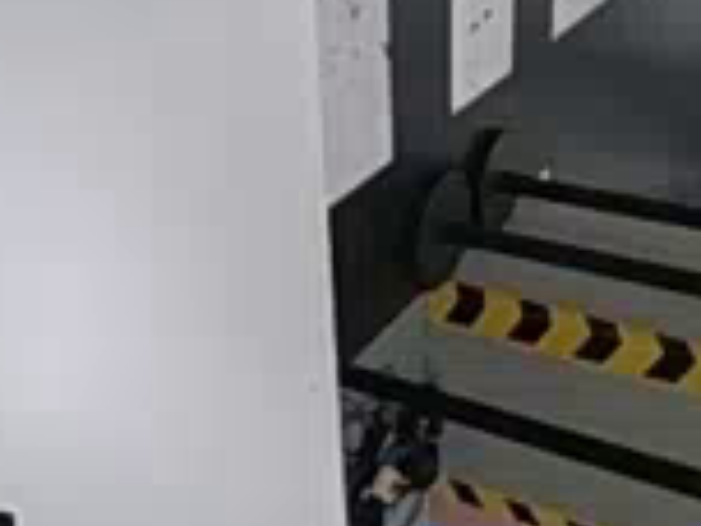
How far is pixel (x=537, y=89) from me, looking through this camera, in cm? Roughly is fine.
322
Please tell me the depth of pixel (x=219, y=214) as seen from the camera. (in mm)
601
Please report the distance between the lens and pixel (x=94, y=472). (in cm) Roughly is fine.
56
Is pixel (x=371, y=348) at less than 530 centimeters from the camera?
yes
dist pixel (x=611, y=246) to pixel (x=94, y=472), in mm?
2868
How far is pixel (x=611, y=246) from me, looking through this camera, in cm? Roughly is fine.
324
